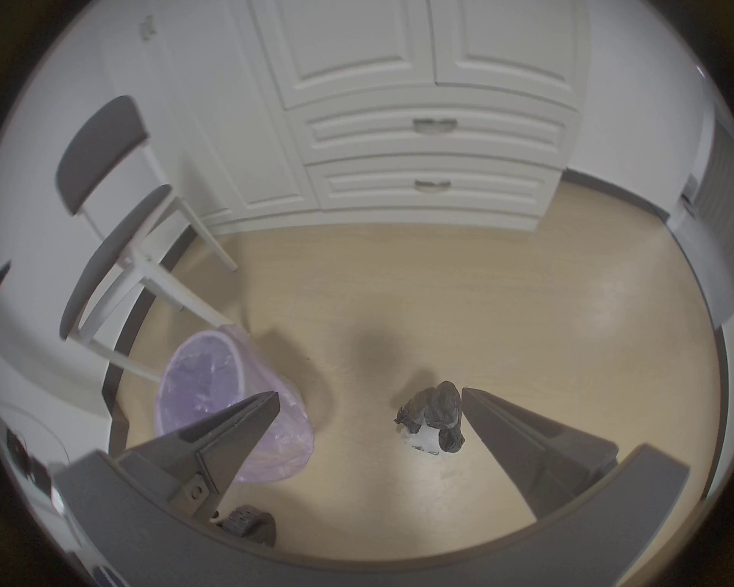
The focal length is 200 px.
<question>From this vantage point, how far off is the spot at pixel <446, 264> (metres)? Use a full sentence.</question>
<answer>The spot at pixel <446, 264> lies at roughly 0.575 meters from the camera.</answer>
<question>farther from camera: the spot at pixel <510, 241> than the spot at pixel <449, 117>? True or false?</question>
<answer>true</answer>
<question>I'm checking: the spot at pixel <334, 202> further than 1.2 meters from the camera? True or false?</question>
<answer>false</answer>
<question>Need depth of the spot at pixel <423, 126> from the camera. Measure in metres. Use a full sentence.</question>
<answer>In this image, the depth of the spot at pixel <423, 126> is roughly 0.403 meters.</answer>
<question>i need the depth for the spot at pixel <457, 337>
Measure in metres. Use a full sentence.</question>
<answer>In this image, the depth of the spot at pixel <457, 337> is roughly 0.451 meters.</answer>
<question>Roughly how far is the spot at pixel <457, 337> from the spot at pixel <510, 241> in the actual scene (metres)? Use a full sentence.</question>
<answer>The estimated distance from the spot at pixel <510, 241> to the spot at pixel <457, 337> is 0.417 meters.</answer>
